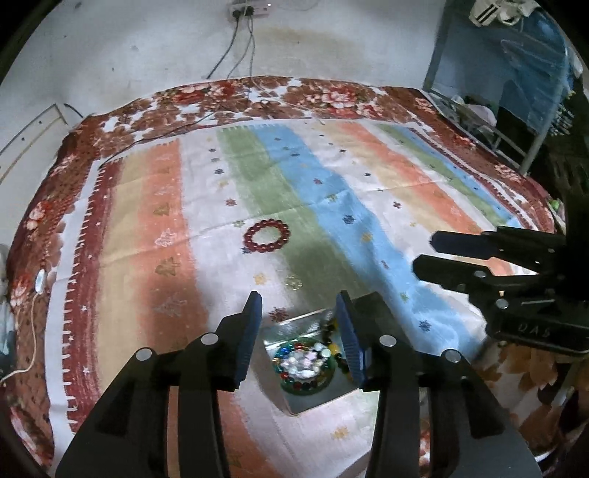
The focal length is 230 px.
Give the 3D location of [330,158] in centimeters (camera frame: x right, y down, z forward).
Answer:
(8.4, -21.8, 55.4)

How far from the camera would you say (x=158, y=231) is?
0.344 meters

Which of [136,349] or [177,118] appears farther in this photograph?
[177,118]

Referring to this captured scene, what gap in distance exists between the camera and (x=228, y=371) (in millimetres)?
64

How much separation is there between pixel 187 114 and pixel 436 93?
1.515 m

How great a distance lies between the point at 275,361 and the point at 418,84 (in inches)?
66.68

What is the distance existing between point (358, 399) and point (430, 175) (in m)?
0.651

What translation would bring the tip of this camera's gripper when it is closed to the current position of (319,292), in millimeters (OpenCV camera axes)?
(30, 35, 183)

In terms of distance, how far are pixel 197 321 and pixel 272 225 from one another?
0.201m

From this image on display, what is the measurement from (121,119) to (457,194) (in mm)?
1229

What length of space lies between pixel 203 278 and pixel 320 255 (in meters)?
0.181

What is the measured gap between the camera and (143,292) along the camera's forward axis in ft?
0.874

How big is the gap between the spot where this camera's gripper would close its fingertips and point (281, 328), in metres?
0.104

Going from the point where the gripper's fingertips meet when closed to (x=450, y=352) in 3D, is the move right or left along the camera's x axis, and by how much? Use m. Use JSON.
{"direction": "right", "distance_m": 0.058}

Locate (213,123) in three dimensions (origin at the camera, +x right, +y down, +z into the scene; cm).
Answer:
(-27.9, -39.5, 63.4)

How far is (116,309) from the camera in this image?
23.9 centimetres

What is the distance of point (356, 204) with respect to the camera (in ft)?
1.433

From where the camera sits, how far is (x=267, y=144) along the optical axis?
0.572 m

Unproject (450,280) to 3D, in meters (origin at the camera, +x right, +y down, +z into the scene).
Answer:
(0.092, 0.023, 0.113)

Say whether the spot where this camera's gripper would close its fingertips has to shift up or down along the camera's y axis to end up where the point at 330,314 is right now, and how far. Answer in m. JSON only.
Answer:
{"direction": "down", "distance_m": 0.046}

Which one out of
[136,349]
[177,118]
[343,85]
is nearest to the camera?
[136,349]

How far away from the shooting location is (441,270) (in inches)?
4.74

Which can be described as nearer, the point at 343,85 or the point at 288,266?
the point at 288,266

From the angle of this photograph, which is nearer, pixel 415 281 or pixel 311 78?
pixel 415 281

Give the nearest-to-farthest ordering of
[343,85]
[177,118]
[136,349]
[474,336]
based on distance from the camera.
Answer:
[136,349] < [474,336] < [177,118] < [343,85]

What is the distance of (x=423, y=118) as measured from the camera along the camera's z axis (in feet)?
3.091

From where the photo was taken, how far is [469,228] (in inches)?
17.79
